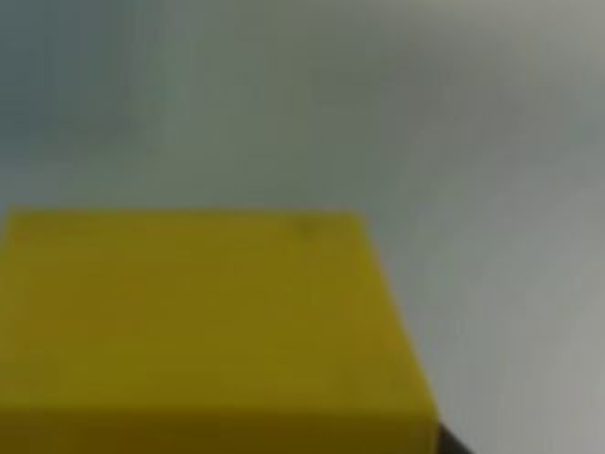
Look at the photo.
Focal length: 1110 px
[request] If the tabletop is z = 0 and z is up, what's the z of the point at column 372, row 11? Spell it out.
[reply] zero centimetres
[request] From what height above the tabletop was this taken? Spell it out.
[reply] sixteen centimetres
